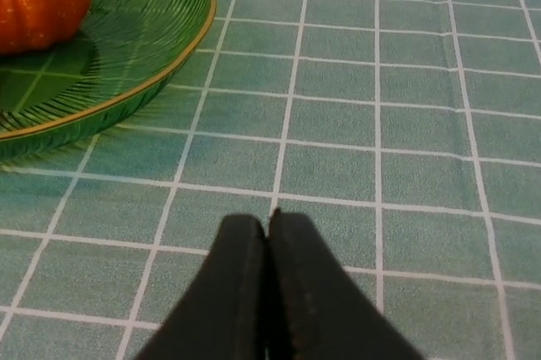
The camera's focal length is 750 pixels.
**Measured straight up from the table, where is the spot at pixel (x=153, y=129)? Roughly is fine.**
0.00 m

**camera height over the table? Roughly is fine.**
0.24 m

